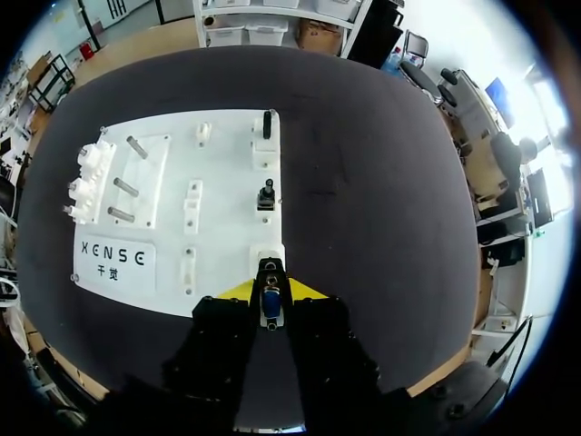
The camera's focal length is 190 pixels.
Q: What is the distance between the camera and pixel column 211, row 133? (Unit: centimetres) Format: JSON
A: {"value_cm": 21.4}
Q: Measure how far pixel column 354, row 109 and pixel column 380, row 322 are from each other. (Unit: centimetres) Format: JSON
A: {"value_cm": 32.2}
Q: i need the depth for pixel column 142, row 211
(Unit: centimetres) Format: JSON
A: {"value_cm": 17.5}
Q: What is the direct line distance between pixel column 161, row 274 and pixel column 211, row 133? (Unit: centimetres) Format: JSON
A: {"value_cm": 17.4}
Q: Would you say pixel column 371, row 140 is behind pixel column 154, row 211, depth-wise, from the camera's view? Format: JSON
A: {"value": true}
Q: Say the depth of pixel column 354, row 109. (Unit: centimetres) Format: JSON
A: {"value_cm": 26.9}
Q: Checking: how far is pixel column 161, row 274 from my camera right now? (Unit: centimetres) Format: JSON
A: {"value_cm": 16.8}
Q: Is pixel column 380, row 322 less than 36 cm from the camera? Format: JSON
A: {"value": true}
